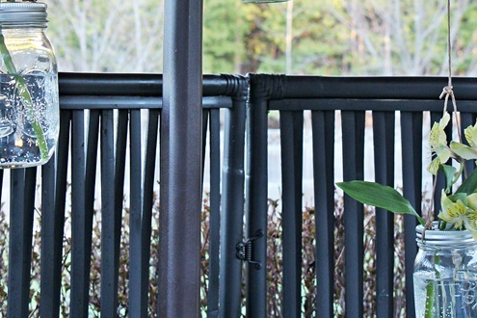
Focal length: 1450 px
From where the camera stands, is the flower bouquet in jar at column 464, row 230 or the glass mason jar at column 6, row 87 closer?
The glass mason jar.
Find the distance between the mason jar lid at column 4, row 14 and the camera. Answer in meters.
1.183 m.
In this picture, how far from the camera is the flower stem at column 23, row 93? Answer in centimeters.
119.2 cm.
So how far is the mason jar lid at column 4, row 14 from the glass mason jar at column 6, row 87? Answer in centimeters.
6.0 cm.
